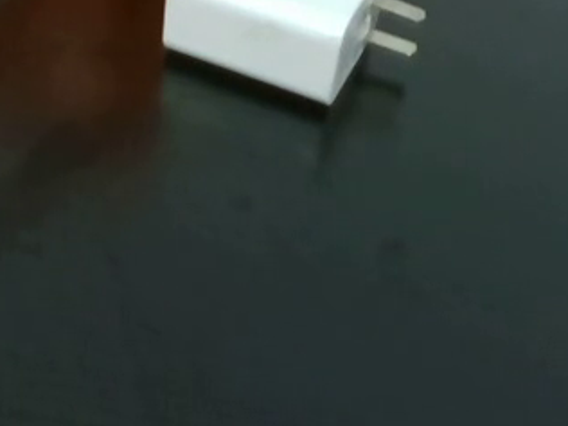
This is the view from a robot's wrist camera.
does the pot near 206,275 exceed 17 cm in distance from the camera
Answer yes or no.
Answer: I don't see any pot in this image.
Can the camera see the white plug adapter right now? Answer yes or no.
Answer: yes
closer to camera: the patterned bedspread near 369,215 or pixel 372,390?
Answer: No patterned bedspread in view, so I can't say.
